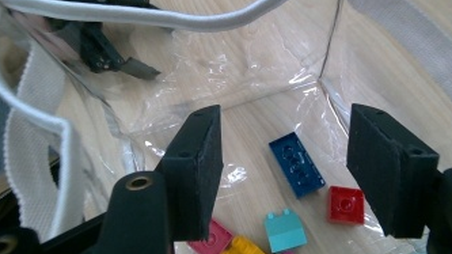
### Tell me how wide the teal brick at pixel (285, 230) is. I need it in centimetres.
3.2 centimetres

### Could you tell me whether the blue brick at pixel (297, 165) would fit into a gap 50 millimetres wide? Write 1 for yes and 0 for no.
1

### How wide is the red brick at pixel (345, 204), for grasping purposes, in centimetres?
3.1 centimetres

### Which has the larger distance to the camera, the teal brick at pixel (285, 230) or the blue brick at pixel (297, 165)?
the blue brick

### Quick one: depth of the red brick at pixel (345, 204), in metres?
0.276 metres

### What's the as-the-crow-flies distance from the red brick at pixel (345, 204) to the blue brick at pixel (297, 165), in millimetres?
57 millimetres

